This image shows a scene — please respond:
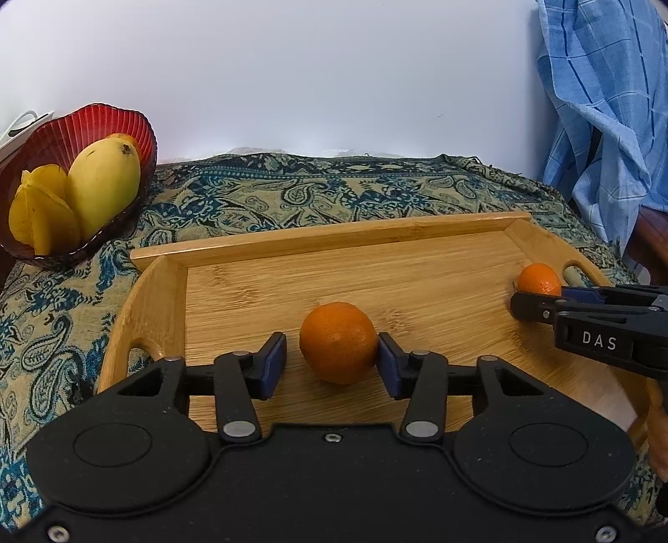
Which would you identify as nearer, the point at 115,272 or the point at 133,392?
the point at 133,392

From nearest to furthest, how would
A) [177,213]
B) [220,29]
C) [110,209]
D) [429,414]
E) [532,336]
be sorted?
[429,414], [532,336], [110,209], [177,213], [220,29]

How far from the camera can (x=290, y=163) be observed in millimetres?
388

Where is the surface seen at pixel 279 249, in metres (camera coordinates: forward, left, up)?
(0.231, 0.039, 0.010)

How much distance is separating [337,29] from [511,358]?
19.00 inches

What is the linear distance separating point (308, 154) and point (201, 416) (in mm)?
454

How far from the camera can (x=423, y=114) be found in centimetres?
50.3

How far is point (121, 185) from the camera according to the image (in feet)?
0.758

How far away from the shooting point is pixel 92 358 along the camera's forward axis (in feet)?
0.500

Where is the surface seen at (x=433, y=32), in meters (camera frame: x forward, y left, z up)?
(0.400, -0.171, 0.391)

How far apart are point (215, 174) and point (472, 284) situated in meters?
0.298

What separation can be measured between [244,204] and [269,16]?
1.013 feet

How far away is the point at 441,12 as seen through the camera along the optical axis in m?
0.374

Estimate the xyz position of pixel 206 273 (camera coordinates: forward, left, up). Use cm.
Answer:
(21.5, 9.1, -0.7)

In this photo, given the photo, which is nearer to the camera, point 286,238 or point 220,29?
point 286,238

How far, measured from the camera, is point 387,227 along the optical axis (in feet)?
0.820

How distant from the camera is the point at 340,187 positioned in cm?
35.5

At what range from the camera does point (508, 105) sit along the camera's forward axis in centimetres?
51.1

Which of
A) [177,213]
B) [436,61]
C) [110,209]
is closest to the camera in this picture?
[110,209]

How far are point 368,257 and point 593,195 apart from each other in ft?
1.883

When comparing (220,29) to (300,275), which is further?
(220,29)

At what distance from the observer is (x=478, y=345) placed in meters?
0.188

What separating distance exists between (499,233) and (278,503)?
0.317 meters
